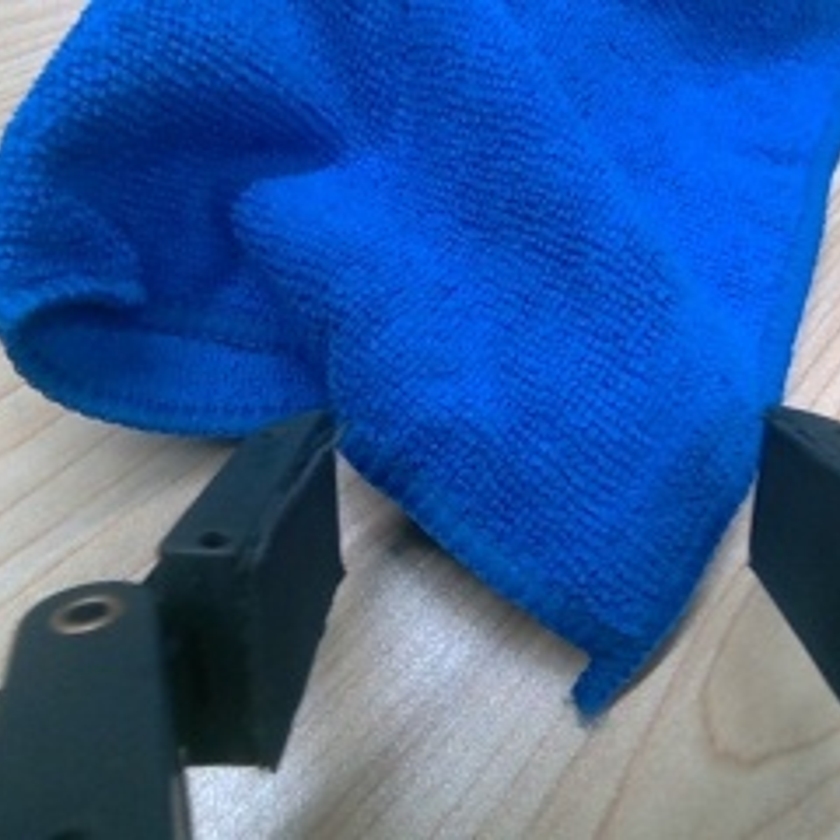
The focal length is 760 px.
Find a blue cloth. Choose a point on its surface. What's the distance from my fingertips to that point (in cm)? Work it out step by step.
Where the fingertips would meet: pixel (538, 463), depth ~ 11.2 cm
Blue cloth: pixel (551, 299), depth ~ 10.0 cm
Forward = object depth - fingertip depth = 10.0 - 11.2 = -1.2 cm
Right of the fingertips ~ 0.0 cm
Down from the fingertips ~ -2.2 cm
Total distance = sqrt(forward**2 + right**2 + down**2) = sqrt((-1.2)**2 + 0.0**2 + (-2.2)**2) = 2.5 cm
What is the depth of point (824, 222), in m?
0.152
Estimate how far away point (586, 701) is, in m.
0.108
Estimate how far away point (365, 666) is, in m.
0.111
